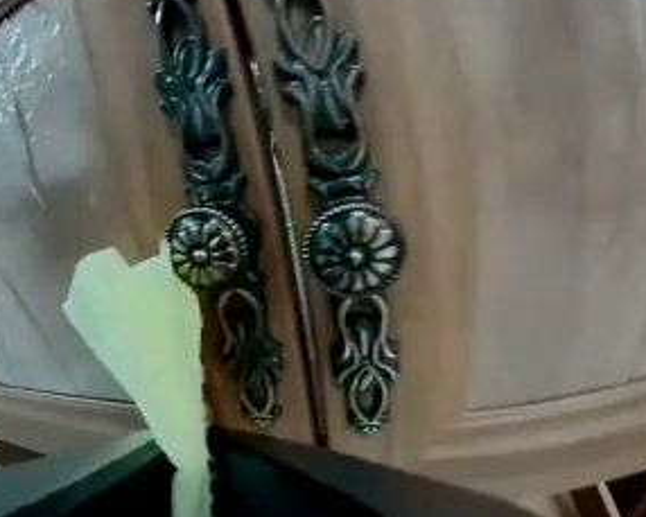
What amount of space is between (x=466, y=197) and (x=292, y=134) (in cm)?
4.9

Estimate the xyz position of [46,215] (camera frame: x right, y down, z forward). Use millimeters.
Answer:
(-103, -18, 101)

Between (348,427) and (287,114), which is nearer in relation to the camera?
(287,114)

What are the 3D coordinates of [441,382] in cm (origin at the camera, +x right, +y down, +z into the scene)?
(4.1, 4.0, 11.6)

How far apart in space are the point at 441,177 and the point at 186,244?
0.234 feet

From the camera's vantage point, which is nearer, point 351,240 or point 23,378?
point 351,240

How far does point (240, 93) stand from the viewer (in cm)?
8.1

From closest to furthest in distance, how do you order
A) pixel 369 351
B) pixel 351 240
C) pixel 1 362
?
1. pixel 351 240
2. pixel 369 351
3. pixel 1 362

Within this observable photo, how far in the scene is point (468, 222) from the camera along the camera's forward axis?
98 millimetres

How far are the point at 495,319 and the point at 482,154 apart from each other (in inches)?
1.94

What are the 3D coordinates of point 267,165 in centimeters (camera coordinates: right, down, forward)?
(-1.4, -2.4, 8.8)

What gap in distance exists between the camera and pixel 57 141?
0.297 feet

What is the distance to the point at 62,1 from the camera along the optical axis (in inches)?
2.88

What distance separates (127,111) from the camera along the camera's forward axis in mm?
86

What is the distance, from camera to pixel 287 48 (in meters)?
0.08

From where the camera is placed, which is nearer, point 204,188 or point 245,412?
point 204,188

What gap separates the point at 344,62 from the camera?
0.08 metres

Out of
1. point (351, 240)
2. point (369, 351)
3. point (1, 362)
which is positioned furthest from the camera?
point (1, 362)

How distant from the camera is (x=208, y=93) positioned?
0.261 feet

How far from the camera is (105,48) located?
7.8 centimetres

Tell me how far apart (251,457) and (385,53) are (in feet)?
0.36

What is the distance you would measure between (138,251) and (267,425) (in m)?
0.08
